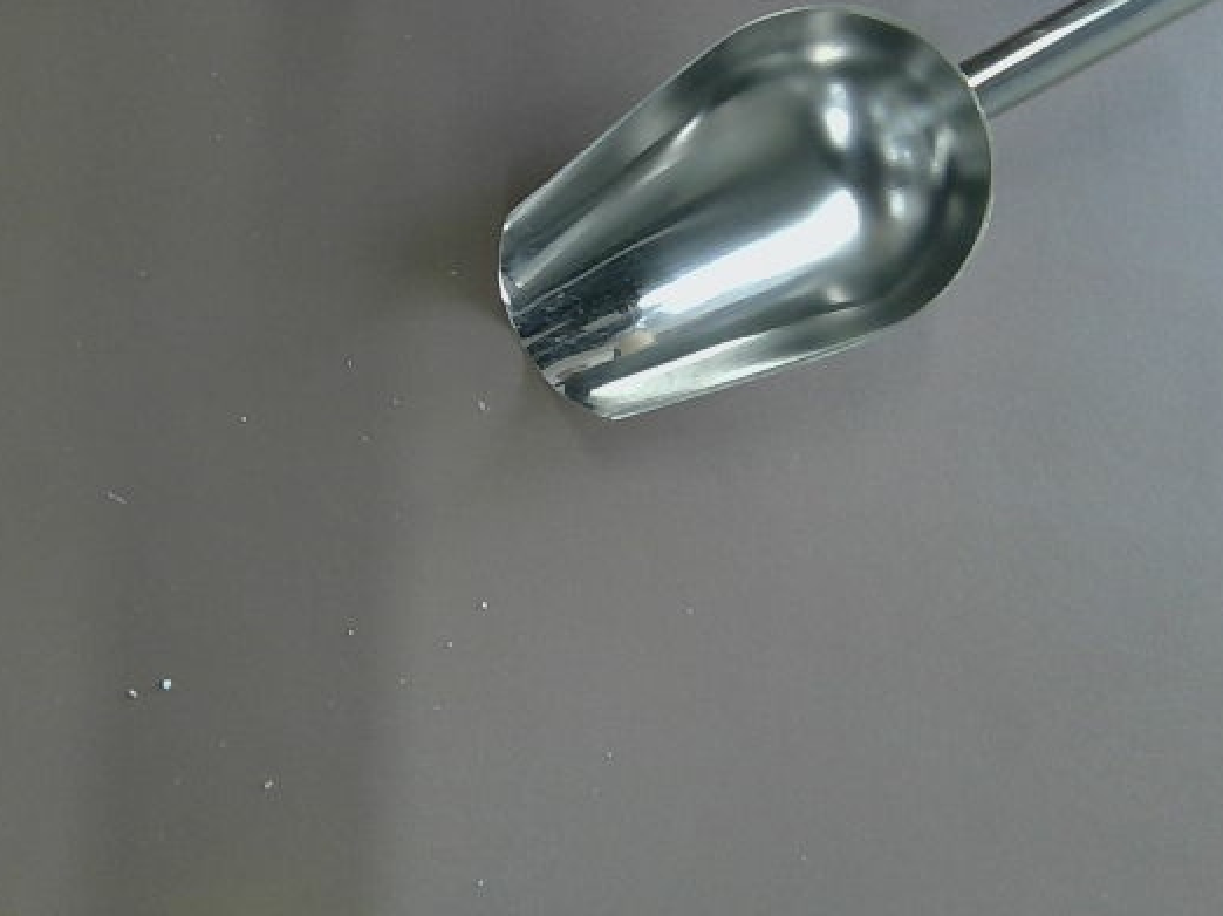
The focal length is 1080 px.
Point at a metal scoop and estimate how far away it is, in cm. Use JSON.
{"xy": [788, 200], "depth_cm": 32.1}
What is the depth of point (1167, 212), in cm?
35.1
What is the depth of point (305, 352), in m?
0.34
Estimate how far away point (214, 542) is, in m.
0.34
